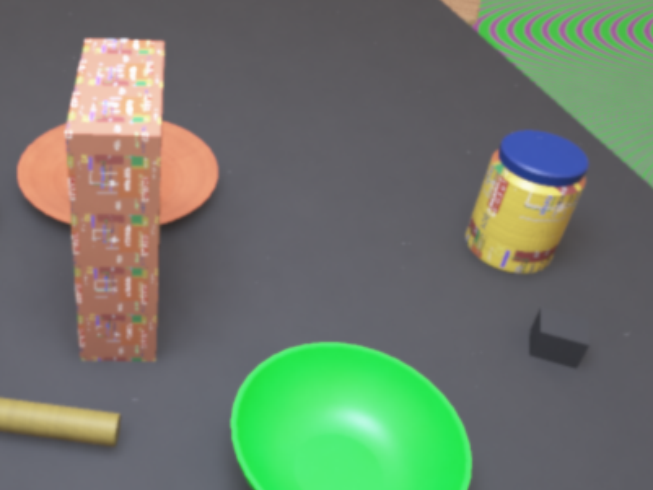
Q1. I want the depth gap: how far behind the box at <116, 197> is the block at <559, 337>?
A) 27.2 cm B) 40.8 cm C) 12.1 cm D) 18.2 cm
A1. D)

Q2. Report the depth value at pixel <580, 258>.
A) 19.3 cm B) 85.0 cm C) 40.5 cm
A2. B)

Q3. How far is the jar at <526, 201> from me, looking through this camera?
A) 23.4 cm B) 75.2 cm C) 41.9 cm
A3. B)

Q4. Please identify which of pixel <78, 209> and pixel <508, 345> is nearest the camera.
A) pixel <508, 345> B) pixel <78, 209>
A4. B)

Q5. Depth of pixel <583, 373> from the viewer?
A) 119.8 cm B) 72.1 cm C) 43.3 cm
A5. B)

